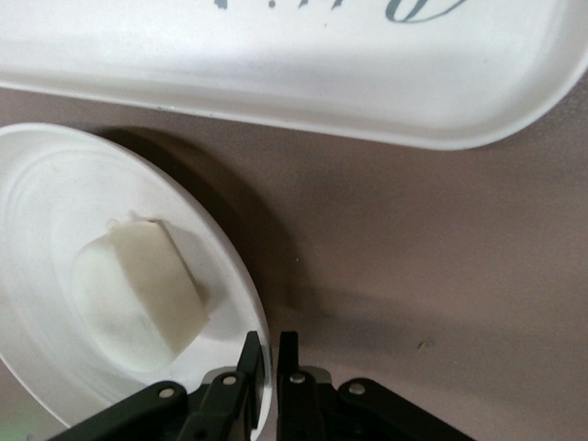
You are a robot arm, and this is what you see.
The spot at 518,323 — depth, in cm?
13.2 centimetres
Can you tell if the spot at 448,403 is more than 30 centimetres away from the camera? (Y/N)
N
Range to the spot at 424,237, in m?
0.134 metres
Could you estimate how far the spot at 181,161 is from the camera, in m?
0.160 metres
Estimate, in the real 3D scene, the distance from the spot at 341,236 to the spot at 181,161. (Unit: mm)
79 millimetres
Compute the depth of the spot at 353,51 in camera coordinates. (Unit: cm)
11.8 centimetres
